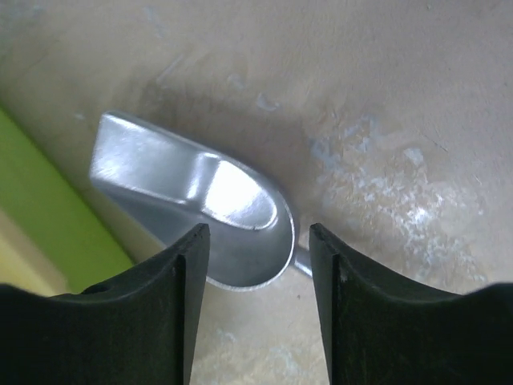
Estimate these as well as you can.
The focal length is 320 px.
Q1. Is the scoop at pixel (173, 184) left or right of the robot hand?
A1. left

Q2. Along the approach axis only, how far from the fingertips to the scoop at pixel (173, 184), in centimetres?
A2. about 5.9 centimetres

